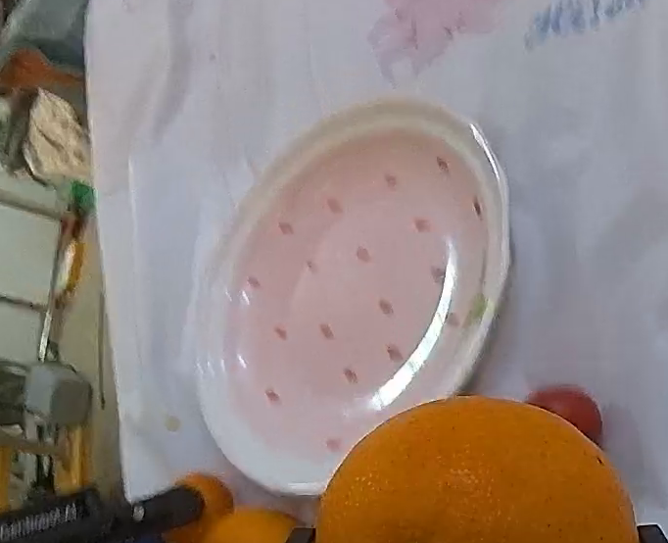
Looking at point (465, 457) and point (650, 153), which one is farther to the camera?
point (650, 153)

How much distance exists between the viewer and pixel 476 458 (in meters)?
0.092

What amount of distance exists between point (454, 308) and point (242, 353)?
135 mm

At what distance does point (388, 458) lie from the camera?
0.329ft

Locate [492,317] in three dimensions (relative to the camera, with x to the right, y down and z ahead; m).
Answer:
(0.058, 0.016, 0.217)

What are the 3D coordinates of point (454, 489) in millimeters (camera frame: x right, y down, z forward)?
(18, 34, 89)

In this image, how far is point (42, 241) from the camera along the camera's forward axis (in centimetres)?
264.3

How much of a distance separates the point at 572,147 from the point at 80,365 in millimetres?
2171

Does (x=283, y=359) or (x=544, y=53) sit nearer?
(x=544, y=53)

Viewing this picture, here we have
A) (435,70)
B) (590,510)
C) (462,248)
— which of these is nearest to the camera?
(590,510)

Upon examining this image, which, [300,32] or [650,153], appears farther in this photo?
[300,32]

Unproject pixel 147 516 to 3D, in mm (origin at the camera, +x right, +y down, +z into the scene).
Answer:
(-90, 105, 252)

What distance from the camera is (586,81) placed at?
0.237 m

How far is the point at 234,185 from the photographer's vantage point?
0.423 meters

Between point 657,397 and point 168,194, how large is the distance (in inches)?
15.16

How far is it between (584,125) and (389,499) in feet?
0.633

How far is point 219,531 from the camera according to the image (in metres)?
0.254

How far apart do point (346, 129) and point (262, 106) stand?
0.129 meters

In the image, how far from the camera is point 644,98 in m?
0.212

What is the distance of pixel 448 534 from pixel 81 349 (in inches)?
89.78

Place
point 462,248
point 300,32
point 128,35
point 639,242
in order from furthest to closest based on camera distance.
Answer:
1. point 128,35
2. point 300,32
3. point 462,248
4. point 639,242

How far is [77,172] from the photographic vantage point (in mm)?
945

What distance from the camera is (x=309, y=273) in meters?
0.339
